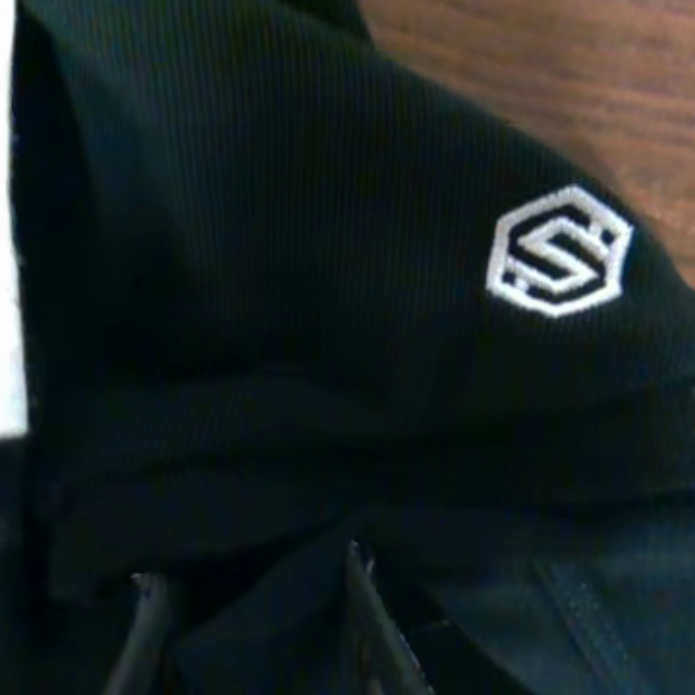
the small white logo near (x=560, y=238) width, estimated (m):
0.017
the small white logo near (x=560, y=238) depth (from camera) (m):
0.084
